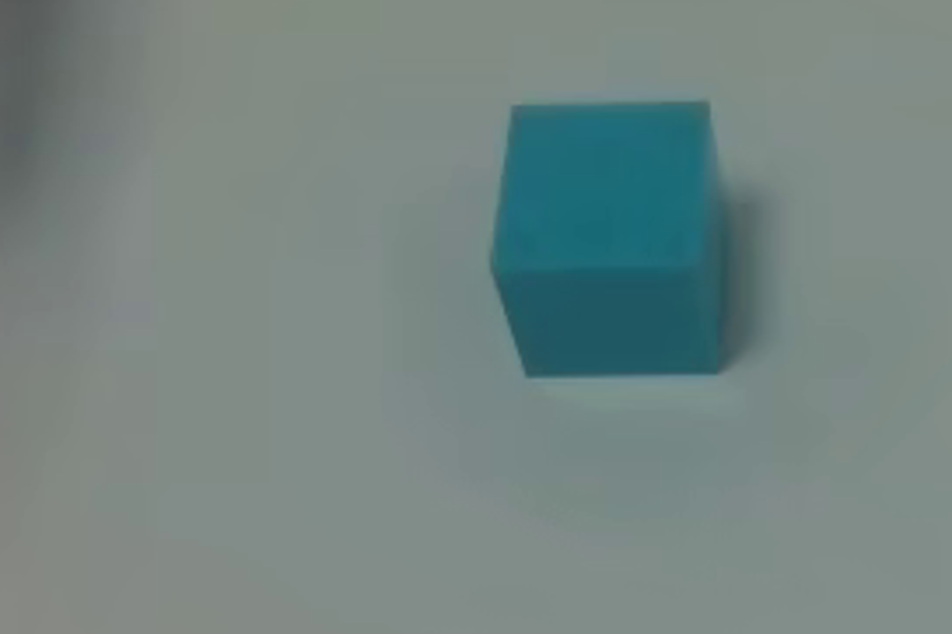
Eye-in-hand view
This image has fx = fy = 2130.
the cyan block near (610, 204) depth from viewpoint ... 40.9 centimetres
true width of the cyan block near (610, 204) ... 4.4 centimetres
